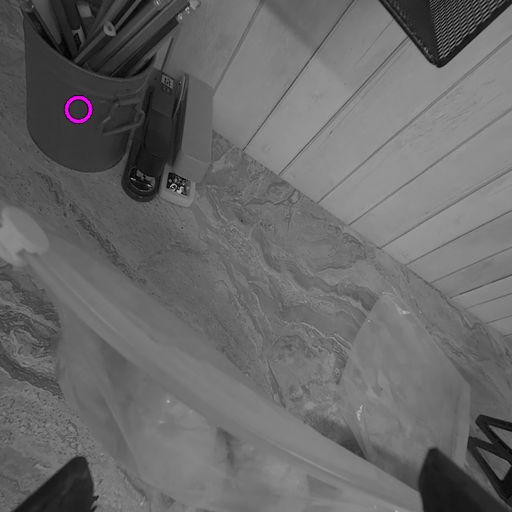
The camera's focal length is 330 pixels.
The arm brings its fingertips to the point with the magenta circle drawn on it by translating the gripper 14.1 centimetres left, 8.1 centimetres up and 22.9 centimetres forward.
